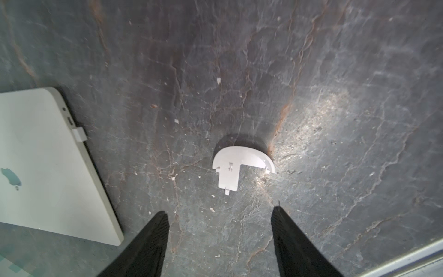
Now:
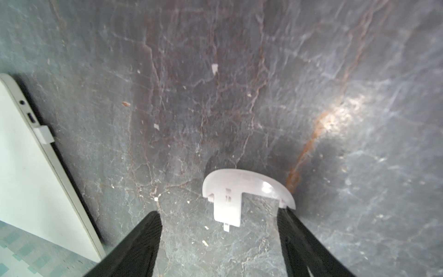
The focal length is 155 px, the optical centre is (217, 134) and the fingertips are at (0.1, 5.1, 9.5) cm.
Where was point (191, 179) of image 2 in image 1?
[202, 158]
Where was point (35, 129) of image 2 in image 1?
[73, 130]
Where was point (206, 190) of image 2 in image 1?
[215, 165]
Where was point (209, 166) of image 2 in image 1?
[215, 146]
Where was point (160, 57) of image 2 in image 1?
[181, 74]
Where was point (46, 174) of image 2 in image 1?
[78, 169]
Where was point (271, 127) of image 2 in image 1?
[255, 116]
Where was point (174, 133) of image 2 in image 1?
[189, 125]
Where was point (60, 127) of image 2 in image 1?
[92, 128]
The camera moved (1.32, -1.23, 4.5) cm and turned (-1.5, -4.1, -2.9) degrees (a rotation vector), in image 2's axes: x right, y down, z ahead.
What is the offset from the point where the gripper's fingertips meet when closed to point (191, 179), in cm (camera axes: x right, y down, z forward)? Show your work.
In image 1: (202, 158)
Lens distortion: small
Corrected for the turn = (202, 158) rotated by (1.5, 4.1, 2.9) degrees = (212, 153)
Disparity in y = 153 - 179 = -26 px
Pixels from centre = 153 - 134 = 19 px
Depth = (focal length * move down - pixels from centre * move ahead) / disparity = (155 * (-1.23) - 19 * 4.5) / (-26) = (-190.65 - 85.5) / (-26) = -276.15 / (-26) = 10.6 cm
Right of the camera: about -1.8 cm
Down from the camera: about 2.9 cm
Offset = (right, down, depth) - fingertips = (-1.8, 2.9, 10.6) - (0.1, 5.1, 9.5) = (-1.9, -2.2, 1.1) cm
Between the fingers? no
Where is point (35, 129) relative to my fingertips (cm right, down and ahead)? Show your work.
In image 1: (73, 130)
Lens distortion: small
Corrected for the turn = (73, 130) rotated by (1.5, 4.1, 2.9) degrees = (93, 120)
Disparity in x = 93 - 35 = 58 px
Pixels from centre = 93 - 217 = -124 px
Depth = (focal length * move right - pixels from centre * move ahead) / disparity = (155 * 1.32 - (-124) * 4.5) / 58 = (204.6 - (-558)) / 58 = 762.6 / 58 = 13.1 cm
Right of the camera: about -15.5 cm
Down from the camera: about -0.3 cm
Offset = (right, down, depth) - fingertips = (-15.5, -0.3, 13.1) - (0.1, 5.1, 9.5) = (-15.6, -5.4, 3.6) cm
Between the fingers? no
